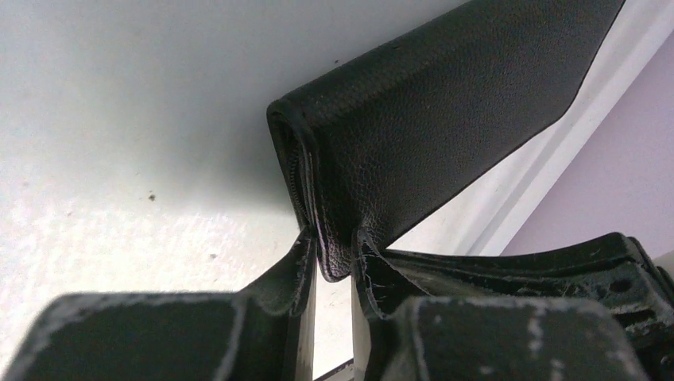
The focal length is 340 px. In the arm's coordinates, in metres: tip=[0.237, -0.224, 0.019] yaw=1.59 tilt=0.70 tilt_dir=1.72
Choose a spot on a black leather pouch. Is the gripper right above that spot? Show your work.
Black leather pouch: at (394, 128)
Spot straight below the gripper: (313, 213)
Error right in the picture ≈ 0.029 m
Error up in the picture ≈ 0.042 m
Picture right, in the arm's axes = (cos(yaw), sin(yaw)) = (cos(1.59), sin(1.59)) = (-0.019, 1.000)
Picture up, in the arm's axes = (-sin(yaw), cos(yaw)) = (-1.000, -0.019)
Move = error right × picture right + error up × picture up = 0.029 × (-0.019, 1.000) + 0.042 × (-1.000, -0.019) = (-0.043, 0.028) m
New position = tip + move = (0.237, -0.224) + (-0.043, 0.028) = (0.194, -0.196) m
Length of the move = √((-0.043)² + 0.028²) = 0.051 m
Lined up (within 0.02 m)? 0.051 ≥ 0.02, so no
